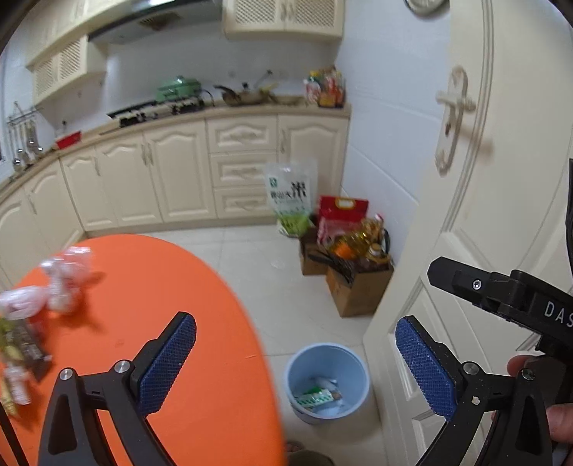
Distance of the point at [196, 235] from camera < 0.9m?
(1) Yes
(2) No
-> (2) No
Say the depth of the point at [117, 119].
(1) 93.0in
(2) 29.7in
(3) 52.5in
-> (3) 52.5in
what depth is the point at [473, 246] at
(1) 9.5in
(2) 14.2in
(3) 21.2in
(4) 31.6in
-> (2) 14.2in
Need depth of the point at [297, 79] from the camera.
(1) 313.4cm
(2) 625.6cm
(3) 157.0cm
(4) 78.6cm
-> (3) 157.0cm
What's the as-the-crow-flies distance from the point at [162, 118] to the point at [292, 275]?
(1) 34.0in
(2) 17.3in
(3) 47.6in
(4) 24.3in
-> (3) 47.6in
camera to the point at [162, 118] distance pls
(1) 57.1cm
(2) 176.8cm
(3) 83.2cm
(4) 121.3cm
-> (4) 121.3cm
